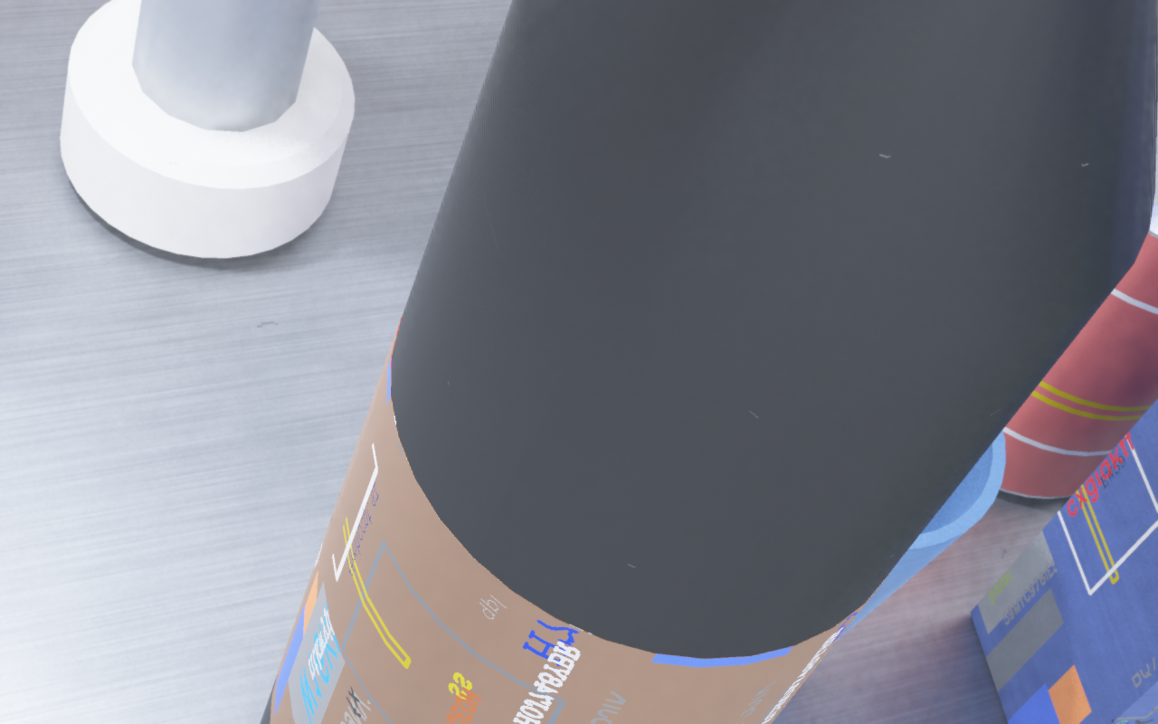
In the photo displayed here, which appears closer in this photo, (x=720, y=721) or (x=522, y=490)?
(x=522, y=490)

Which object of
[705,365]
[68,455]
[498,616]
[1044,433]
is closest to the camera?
[705,365]

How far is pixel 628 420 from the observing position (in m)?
0.246

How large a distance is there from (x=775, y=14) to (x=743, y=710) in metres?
0.131

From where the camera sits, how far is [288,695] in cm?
36.7

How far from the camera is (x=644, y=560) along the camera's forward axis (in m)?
0.265

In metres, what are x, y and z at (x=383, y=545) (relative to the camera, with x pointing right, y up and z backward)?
(-0.031, -0.029, -0.305)

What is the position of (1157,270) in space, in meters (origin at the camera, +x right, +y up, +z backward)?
(0.137, 0.022, -0.457)

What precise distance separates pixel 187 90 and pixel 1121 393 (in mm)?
246

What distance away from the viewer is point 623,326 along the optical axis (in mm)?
236

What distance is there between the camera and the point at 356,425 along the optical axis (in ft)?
1.587

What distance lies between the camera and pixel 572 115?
22.9 centimetres

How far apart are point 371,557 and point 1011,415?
10.8 centimetres

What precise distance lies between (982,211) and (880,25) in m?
0.025

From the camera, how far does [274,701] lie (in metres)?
0.383

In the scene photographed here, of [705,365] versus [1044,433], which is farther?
[1044,433]

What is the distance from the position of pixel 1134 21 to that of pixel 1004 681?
0.294 metres

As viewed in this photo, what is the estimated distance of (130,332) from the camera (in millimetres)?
481

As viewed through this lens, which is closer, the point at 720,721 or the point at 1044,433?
the point at 720,721

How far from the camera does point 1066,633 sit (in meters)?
0.462

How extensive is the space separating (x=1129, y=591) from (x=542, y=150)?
25.4 cm

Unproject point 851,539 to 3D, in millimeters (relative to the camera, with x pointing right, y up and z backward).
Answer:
(37, -24, -264)

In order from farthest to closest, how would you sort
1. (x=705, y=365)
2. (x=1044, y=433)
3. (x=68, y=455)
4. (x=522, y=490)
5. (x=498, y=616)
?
(x=1044, y=433)
(x=68, y=455)
(x=498, y=616)
(x=522, y=490)
(x=705, y=365)
